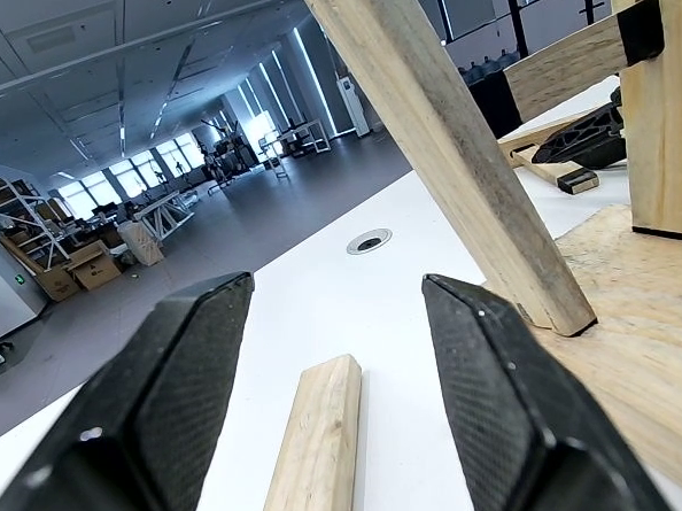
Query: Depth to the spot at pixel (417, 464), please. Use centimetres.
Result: 17.6 centimetres
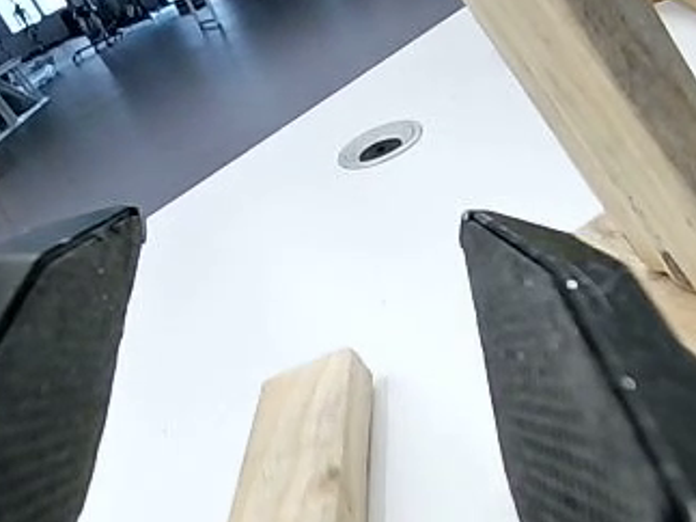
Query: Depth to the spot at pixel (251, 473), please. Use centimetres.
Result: 20.0 centimetres
